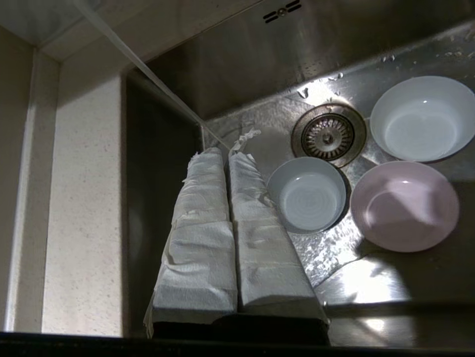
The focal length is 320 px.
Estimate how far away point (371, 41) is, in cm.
47.2
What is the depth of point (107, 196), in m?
0.450
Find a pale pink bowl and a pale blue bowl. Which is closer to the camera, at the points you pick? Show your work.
Pale pink bowl: pixel (405, 206), depth: about 42.8 cm
Pale blue bowl: pixel (308, 193), depth: about 51.1 cm
Comparison: 42.8 < 51.1
Closer to the camera: pale pink bowl
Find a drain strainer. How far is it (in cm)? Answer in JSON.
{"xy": [328, 135], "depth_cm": 51.9}
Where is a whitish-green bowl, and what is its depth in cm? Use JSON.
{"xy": [425, 119], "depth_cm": 44.6}
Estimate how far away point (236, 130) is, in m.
0.606
